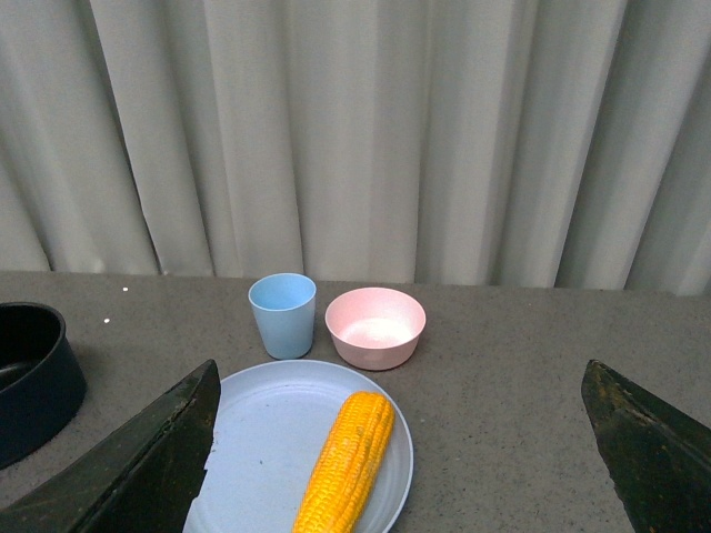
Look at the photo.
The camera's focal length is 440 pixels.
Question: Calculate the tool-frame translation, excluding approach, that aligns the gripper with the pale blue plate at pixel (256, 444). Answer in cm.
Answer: Move the gripper 10.5 centimeters to the left and 28.6 centimeters down.

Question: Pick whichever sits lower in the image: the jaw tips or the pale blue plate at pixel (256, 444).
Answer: In the image, the pale blue plate at pixel (256, 444) appears lower than the jaw tips.

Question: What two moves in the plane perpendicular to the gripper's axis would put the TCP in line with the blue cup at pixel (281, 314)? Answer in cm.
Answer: The in-plane displacement from the gripper axis to the blue cup at pixel (281, 314) amounts to 9.1 centimeters to the left and 21.3 centimeters down.

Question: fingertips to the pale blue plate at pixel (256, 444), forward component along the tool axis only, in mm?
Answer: 207 millimeters from the fingertips.

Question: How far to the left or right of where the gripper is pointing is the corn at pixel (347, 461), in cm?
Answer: Best guess: 1.6 centimeters to the left.

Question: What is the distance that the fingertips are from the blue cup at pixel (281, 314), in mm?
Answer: 395 millimeters from the fingertips.

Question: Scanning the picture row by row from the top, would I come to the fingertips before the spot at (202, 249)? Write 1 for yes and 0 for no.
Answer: 0.

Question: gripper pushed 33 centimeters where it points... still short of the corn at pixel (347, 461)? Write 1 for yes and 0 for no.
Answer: 0

